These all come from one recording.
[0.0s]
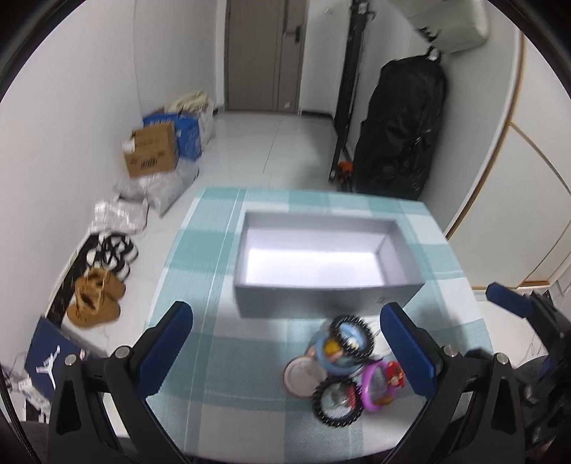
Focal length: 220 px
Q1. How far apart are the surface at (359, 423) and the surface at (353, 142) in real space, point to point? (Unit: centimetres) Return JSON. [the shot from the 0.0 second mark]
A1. {"result_cm": 141.1}

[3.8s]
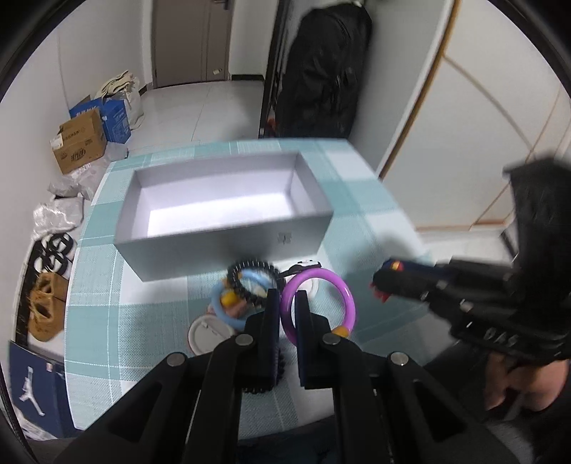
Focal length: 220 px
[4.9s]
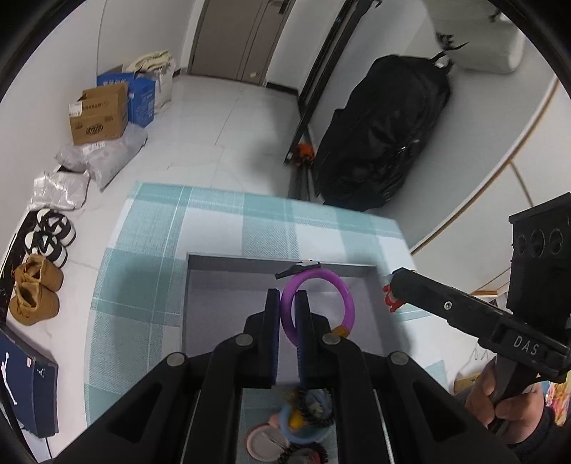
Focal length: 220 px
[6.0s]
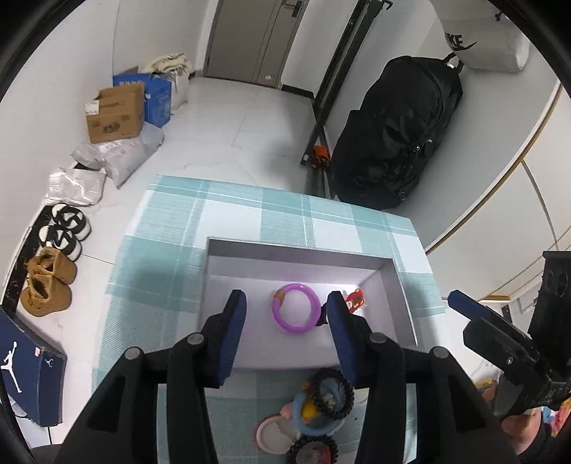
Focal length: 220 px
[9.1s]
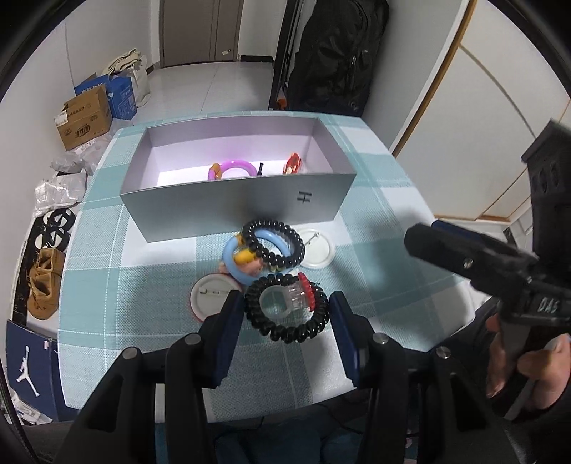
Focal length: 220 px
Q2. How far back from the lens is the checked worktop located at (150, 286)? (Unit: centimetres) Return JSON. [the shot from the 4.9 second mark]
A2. {"result_cm": 18.5}

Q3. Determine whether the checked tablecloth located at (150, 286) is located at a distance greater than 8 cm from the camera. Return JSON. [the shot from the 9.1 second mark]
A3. {"result": true}

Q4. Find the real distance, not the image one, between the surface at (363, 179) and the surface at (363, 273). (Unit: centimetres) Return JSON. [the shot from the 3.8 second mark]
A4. {"result_cm": 17.0}

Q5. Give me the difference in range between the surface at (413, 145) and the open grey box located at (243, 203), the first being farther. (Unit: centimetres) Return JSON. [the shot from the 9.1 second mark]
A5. {"result_cm": 24.4}

